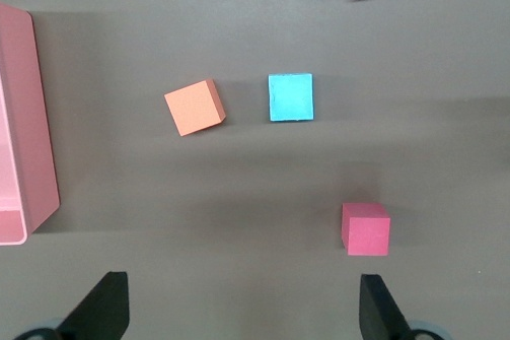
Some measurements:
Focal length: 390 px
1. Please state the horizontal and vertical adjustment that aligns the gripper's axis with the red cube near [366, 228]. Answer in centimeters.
right by 14.6 centimeters, then down by 10.7 centimeters
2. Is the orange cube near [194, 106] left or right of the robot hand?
left
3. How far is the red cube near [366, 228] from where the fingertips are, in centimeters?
42.8 centimeters
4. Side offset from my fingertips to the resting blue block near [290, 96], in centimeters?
right by 3.6 centimeters
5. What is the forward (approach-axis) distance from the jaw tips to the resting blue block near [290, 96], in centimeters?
37.4 centimeters
